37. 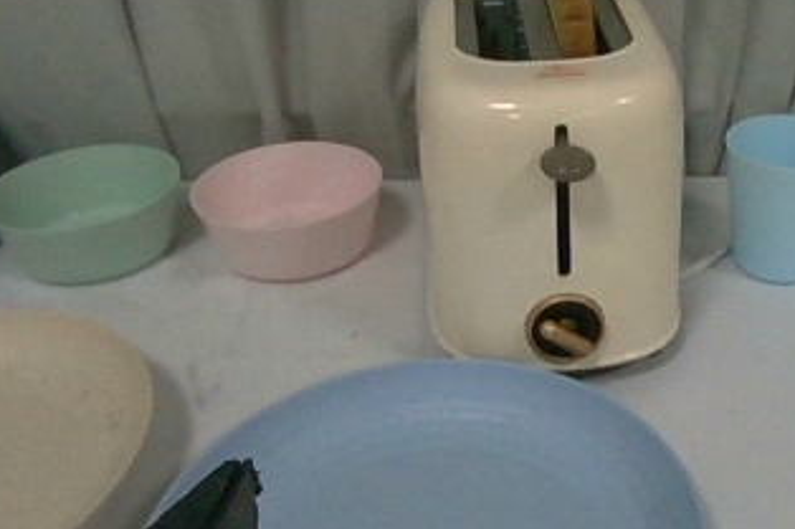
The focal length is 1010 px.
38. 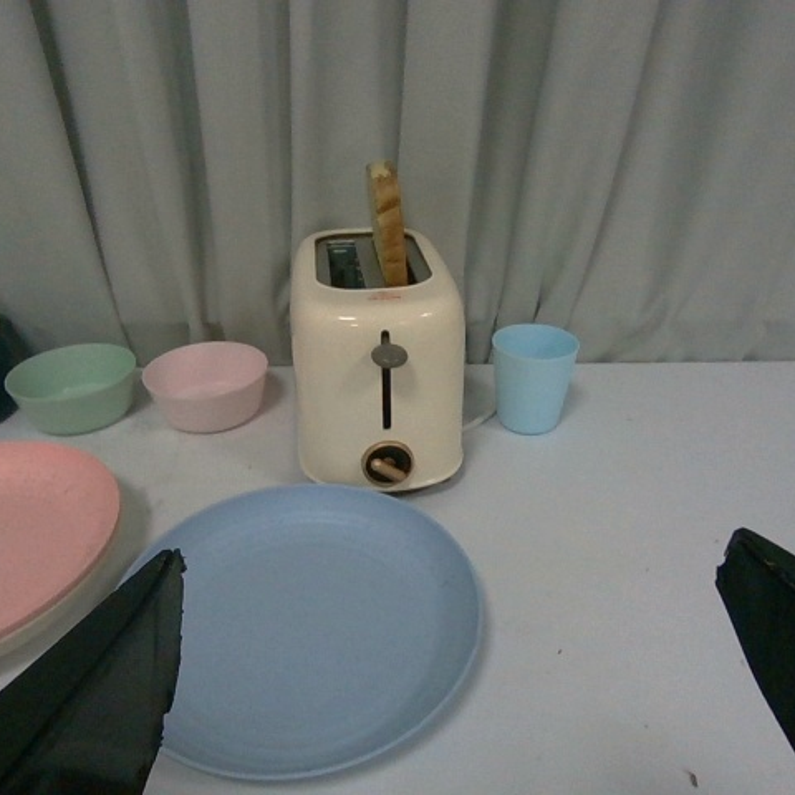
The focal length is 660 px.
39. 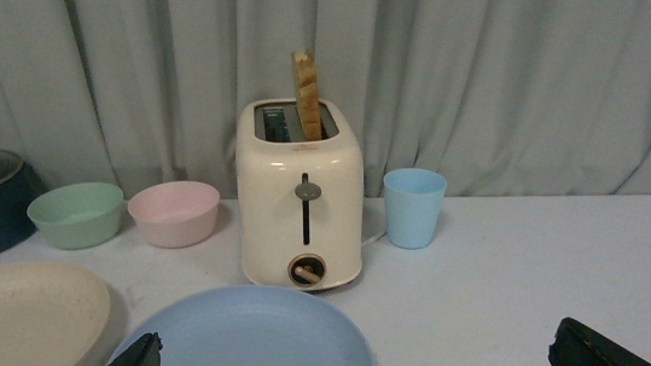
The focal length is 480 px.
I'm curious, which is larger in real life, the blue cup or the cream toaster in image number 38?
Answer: the cream toaster
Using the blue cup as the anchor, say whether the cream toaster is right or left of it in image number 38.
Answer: left
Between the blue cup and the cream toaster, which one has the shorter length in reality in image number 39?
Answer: the blue cup
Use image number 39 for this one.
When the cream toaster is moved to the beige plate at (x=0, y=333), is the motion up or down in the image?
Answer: down
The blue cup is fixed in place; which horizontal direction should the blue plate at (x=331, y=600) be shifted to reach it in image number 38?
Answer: right
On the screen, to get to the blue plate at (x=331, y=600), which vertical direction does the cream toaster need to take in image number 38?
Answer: down
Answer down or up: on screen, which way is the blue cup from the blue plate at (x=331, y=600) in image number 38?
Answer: up
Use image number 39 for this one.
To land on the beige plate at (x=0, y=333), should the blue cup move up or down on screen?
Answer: down
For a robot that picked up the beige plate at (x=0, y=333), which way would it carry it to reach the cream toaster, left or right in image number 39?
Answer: right
